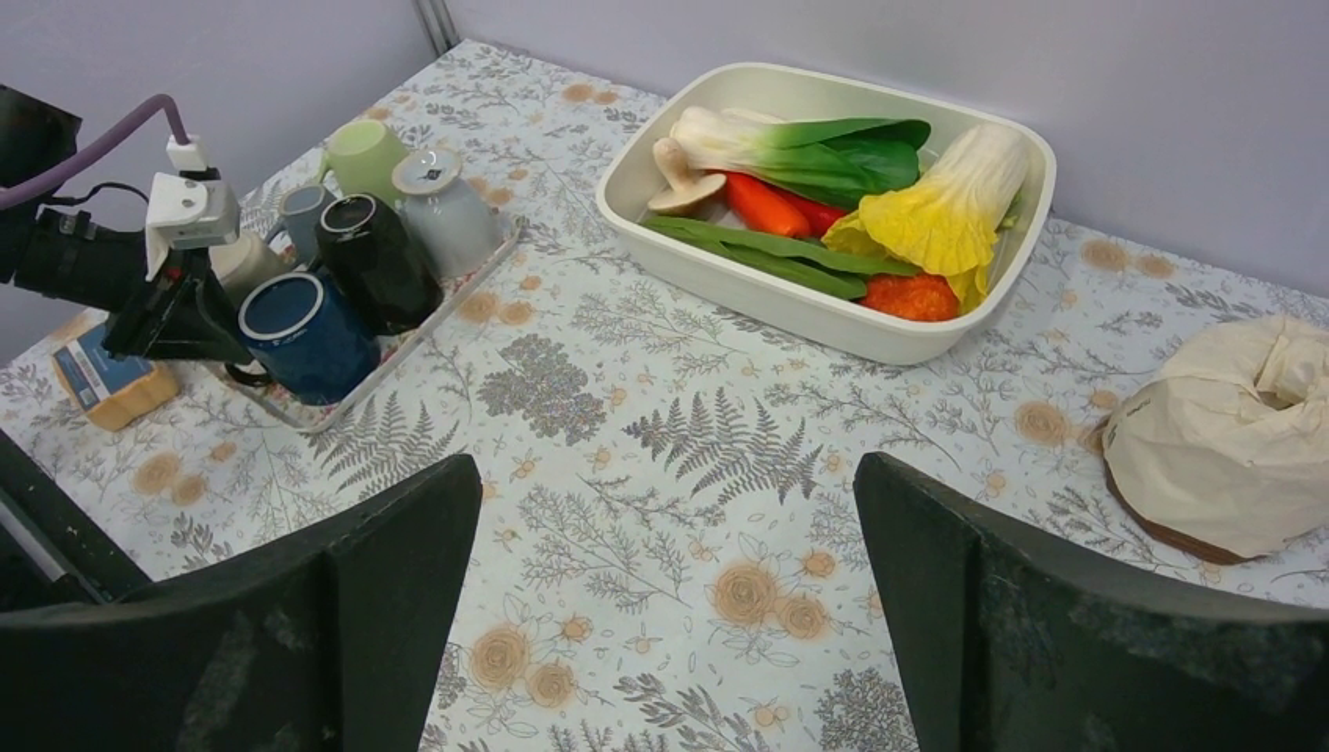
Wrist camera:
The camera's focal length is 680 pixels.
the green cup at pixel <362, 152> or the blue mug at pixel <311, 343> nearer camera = The blue mug.
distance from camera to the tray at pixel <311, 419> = 59 cm.
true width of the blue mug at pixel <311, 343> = 11 cm.
